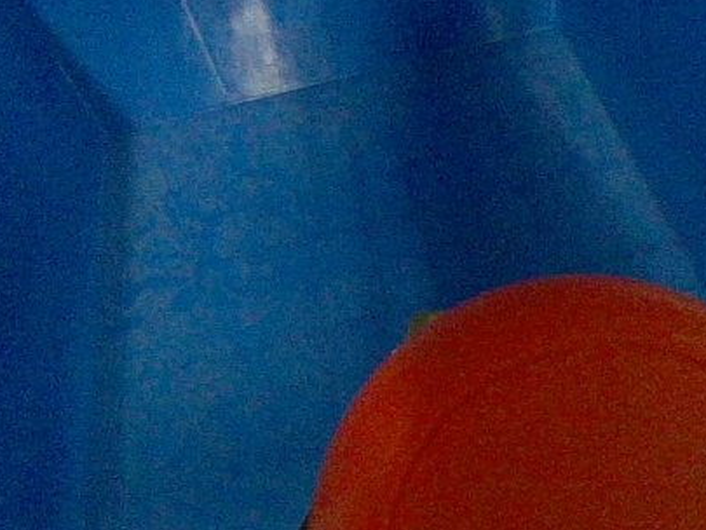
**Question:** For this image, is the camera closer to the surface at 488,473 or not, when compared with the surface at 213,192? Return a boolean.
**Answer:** true

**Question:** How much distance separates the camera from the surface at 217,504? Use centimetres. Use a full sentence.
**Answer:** From where the picture was taken, the surface at 217,504 is about 32.1cm away.

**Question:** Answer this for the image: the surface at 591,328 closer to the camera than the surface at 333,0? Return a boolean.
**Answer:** true

